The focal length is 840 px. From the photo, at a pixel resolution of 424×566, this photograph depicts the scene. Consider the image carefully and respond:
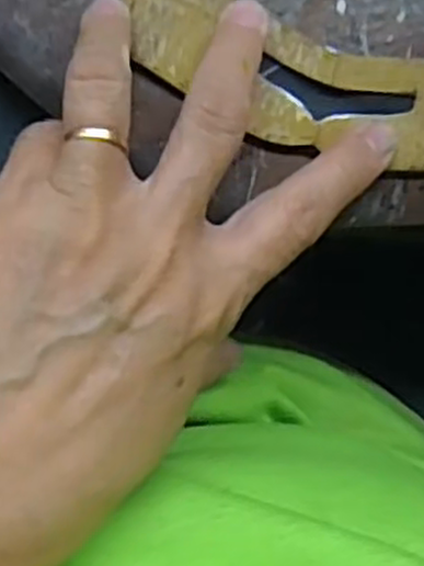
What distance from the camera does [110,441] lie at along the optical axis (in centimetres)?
20.9

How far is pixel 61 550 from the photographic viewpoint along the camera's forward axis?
209 millimetres

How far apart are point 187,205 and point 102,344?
0.043 meters

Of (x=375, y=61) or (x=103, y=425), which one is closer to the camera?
(x=103, y=425)

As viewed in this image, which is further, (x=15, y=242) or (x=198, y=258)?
(x=198, y=258)

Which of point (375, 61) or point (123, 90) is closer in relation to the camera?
point (123, 90)

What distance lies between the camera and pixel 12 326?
203mm

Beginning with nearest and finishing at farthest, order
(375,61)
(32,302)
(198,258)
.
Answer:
(32,302) < (198,258) < (375,61)

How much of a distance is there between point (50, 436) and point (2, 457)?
0.040ft

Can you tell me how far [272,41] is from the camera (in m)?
0.262

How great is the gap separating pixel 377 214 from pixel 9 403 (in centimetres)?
13.5

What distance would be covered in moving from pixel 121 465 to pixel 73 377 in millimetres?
27

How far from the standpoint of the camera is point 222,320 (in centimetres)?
22.7

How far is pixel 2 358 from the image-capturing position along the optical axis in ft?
0.662

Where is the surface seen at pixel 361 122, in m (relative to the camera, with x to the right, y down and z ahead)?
(0.047, -0.051, 0.265)

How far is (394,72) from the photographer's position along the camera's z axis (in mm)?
267

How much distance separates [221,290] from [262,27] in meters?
0.084

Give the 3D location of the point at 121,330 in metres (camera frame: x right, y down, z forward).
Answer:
(-0.023, 0.012, 0.210)

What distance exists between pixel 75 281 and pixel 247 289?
0.050 meters

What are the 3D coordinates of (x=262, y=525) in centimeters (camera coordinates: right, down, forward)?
(1.4, 6.6, 23.1)

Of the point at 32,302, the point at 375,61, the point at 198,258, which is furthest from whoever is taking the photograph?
the point at 375,61

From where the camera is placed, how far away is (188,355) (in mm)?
222

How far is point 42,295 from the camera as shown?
0.205 metres
